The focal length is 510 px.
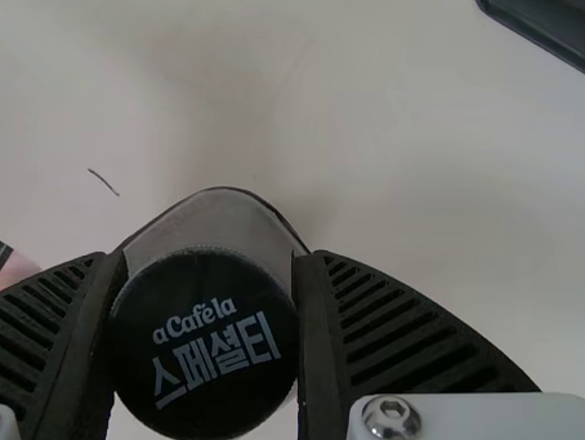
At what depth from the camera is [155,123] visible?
25.9cm

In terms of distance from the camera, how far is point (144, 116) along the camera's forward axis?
259 millimetres

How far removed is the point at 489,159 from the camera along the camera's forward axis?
27.7cm

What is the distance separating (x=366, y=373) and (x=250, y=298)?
0.085ft

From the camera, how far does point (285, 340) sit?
9.5 cm

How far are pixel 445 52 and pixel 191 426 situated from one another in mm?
244

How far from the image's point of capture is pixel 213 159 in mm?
262

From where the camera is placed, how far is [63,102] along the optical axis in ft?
0.84

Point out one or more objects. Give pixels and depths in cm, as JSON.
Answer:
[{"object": "bottle", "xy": [205, 343], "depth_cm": 9.3}]

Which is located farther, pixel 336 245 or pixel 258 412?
pixel 336 245

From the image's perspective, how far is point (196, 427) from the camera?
0.09m

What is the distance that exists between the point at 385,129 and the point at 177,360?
0.20 m

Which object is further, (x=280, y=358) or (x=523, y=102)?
(x=523, y=102)

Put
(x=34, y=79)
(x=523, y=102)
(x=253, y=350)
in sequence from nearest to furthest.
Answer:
(x=253, y=350) → (x=34, y=79) → (x=523, y=102)

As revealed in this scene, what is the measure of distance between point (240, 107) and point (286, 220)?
6.3 cm

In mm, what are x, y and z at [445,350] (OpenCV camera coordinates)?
(24, 21, 82)

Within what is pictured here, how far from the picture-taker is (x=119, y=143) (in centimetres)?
25.7

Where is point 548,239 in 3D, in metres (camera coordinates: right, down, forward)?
(0.134, 0.010, 0.278)
